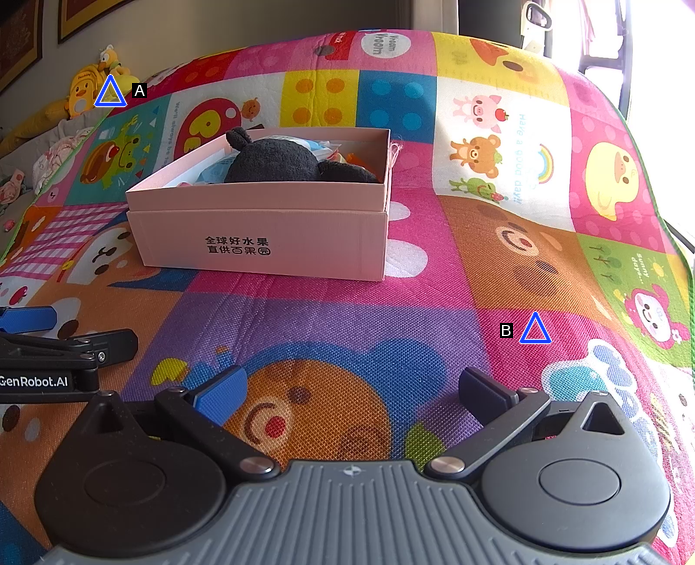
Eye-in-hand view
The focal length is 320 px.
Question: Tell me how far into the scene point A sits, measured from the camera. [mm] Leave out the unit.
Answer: 832

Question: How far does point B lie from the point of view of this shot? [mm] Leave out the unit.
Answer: 183

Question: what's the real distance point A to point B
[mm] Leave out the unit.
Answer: 1522

